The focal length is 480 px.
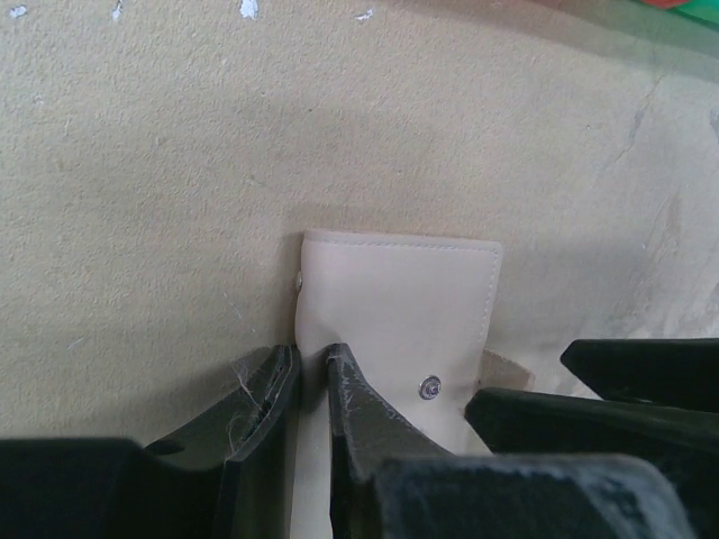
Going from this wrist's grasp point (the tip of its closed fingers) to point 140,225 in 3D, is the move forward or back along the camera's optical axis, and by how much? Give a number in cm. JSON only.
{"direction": "back", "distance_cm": 2.4}

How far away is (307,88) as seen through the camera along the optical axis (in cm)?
14.0

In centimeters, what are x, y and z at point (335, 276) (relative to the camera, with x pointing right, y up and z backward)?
(-0.8, -0.2, -14.9)

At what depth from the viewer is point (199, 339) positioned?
138 millimetres

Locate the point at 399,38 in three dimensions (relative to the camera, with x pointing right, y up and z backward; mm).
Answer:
(12, 73, -153)

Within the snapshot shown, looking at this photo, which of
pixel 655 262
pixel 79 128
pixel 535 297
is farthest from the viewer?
pixel 655 262

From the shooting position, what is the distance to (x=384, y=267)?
15.4 centimetres

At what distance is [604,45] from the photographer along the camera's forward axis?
0.206 m

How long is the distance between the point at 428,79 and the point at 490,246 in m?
0.065

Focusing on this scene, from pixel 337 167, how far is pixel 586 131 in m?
0.123

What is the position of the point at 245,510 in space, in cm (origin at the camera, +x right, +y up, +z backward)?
(-1.4, -3.0, -5.9)

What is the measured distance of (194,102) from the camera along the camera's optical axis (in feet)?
0.409

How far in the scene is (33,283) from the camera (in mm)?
113

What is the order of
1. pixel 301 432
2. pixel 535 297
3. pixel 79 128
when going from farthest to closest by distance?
pixel 535 297, pixel 301 432, pixel 79 128

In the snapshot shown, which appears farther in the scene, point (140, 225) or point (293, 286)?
point (293, 286)

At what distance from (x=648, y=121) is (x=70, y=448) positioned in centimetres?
26.8

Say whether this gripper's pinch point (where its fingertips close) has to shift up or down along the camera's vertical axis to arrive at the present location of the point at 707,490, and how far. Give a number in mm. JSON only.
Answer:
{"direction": "down", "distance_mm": 21}

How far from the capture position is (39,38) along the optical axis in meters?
0.104

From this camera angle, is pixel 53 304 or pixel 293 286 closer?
pixel 53 304

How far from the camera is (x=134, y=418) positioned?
13.2 centimetres

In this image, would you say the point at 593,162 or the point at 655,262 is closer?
the point at 593,162

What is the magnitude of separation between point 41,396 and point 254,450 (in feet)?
0.272

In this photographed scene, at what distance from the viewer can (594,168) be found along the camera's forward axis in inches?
8.62

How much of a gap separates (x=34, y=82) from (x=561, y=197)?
0.628ft

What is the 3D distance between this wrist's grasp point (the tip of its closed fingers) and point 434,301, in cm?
4.6

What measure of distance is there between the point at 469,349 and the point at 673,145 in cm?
16.6

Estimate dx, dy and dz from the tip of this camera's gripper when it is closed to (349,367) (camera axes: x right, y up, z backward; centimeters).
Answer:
(1.2, 0.2, 3.0)
